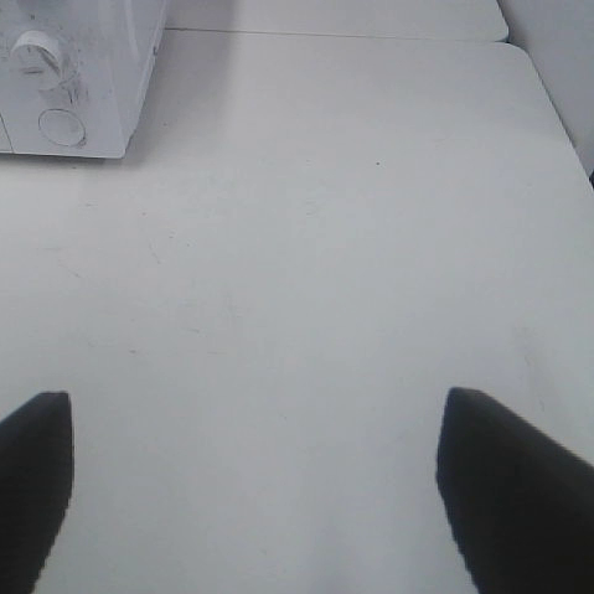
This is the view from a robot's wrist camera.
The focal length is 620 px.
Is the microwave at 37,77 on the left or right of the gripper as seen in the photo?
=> Left, no doubt.
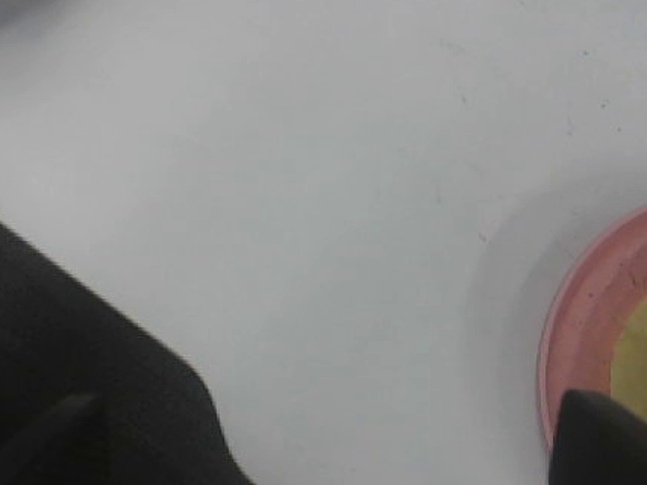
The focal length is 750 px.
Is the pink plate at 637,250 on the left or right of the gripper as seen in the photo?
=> Right, no doubt.
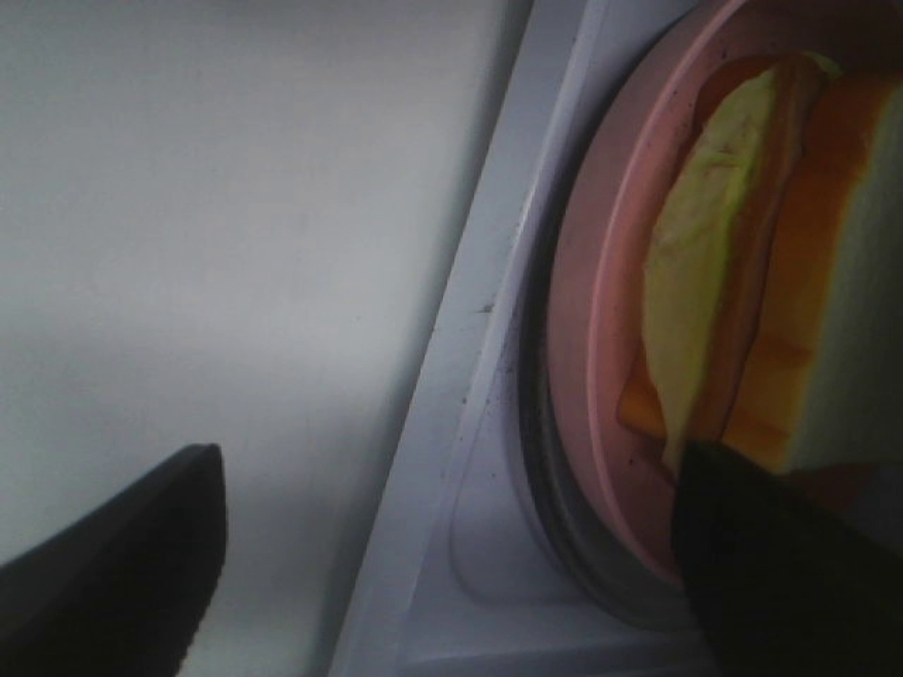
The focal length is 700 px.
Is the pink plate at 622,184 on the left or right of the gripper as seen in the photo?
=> Right, no doubt.
